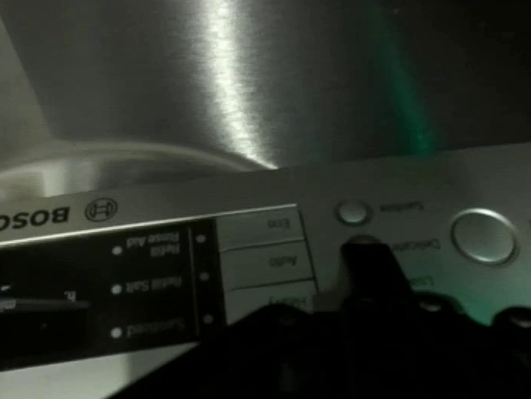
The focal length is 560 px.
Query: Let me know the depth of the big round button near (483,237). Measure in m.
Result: About 0.188 m
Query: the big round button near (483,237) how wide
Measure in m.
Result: About 0.021 m
